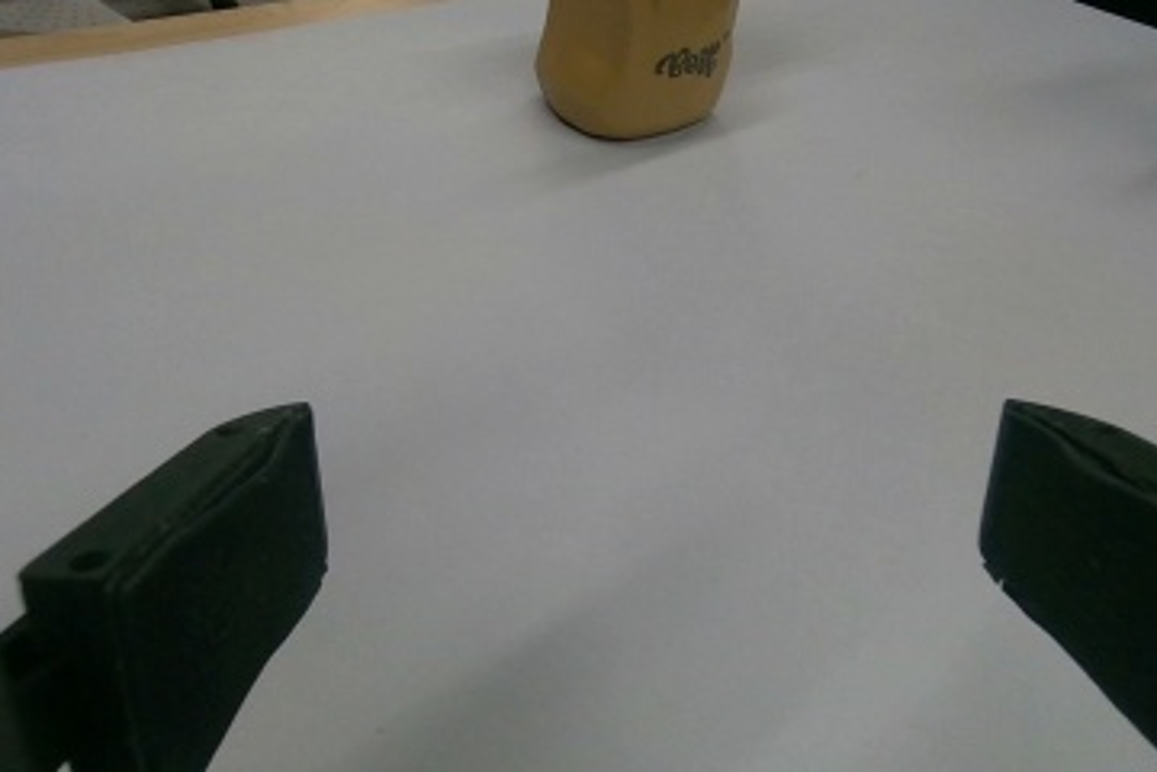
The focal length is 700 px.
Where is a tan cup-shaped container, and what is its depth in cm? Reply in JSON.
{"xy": [631, 59], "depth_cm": 27.1}
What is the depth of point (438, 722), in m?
0.134
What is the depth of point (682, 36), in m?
0.272
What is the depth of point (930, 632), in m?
0.155
